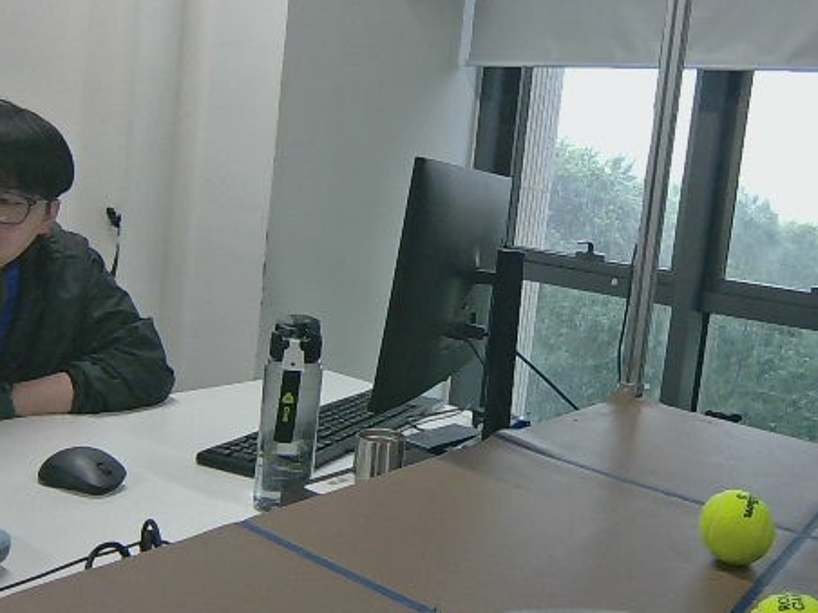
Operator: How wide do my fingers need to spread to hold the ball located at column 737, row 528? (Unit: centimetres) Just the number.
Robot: 6.4
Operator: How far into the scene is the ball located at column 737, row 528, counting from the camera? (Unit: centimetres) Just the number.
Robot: 75.6
